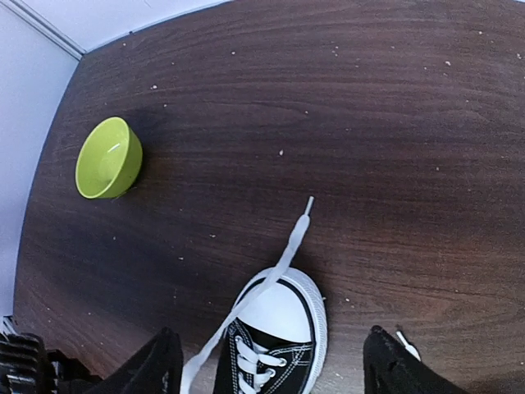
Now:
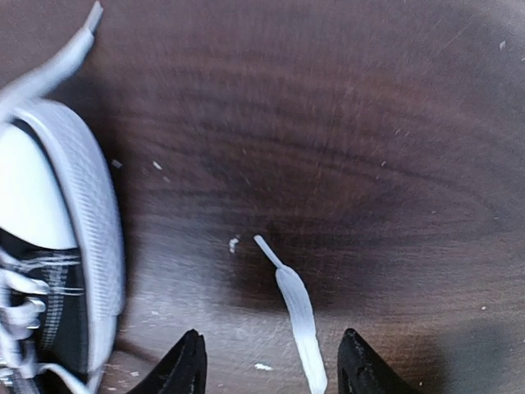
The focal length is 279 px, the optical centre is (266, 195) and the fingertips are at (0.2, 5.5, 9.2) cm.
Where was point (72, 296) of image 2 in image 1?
[302, 366]
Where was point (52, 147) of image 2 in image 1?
[305, 294]
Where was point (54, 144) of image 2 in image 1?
[305, 292]
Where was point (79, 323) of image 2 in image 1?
[302, 381]
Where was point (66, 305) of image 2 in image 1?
[295, 371]
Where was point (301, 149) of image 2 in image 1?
[417, 289]
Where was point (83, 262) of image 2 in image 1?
[314, 348]
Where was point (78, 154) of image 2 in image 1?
[315, 297]
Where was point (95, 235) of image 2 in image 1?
[321, 335]
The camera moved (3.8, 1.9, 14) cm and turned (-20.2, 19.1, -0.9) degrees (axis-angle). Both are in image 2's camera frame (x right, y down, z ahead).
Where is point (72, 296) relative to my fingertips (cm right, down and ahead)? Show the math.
Same point in image 1: (302, 366)
Lens distortion: too large to triangulate
Estimated depth: about 9.4 cm
Right of the camera: about -8.3 cm
Down from the camera: about 4.3 cm
Offset = (right, down, depth) - fingertips = (-8.3, 4.3, 9.4) - (0.2, 5.5, 9.2) = (-8.5, -1.2, 0.2) cm
Is that point where the fingertips would close? no
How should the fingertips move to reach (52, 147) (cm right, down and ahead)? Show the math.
Same point in image 1: (305, 294)
Lens distortion: too large to triangulate
Estimated depth: about 8.2 cm
Right of the camera: about -8.1 cm
Down from the camera: about -1.8 cm
Offset = (right, down, depth) - fingertips = (-8.1, -1.8, 8.2) - (0.2, 5.5, 9.2) = (-8.3, -7.3, -1.0) cm
Is that point where the fingertips would close? no
